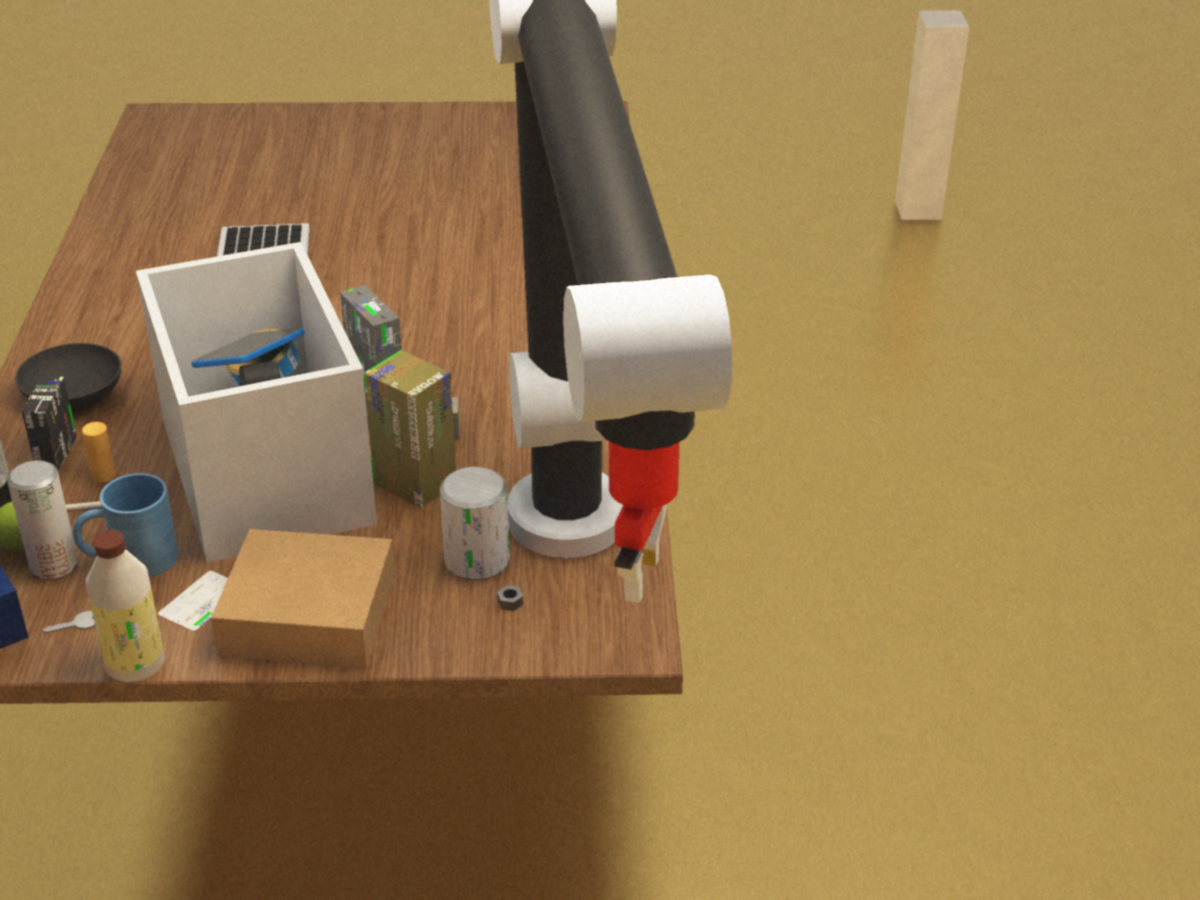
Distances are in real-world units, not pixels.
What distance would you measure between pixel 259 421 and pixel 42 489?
243 millimetres

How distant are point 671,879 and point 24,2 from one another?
371.5cm

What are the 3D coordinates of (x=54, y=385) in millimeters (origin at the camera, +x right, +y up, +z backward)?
(-664, 79, -2033)

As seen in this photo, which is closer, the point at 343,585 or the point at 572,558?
the point at 343,585

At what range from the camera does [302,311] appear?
2.091 meters

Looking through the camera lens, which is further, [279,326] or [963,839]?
[963,839]

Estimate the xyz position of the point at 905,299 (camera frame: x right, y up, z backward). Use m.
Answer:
(0.662, 0.326, -3.620)

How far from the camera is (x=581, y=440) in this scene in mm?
1855

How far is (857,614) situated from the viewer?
279.8 cm

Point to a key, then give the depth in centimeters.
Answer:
[78, 622], 181.9 centimeters

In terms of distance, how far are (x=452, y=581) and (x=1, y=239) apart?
2.349 m

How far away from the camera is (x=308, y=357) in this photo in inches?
83.71

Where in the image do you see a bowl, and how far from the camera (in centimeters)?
[78, 368], 220.9 centimeters

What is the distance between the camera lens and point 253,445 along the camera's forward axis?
184.0cm

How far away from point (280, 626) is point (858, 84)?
10.460ft

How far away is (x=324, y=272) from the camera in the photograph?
2435 millimetres

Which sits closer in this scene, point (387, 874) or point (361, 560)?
point (361, 560)

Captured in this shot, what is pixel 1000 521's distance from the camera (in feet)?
9.847

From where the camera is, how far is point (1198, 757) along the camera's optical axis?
254.2 cm
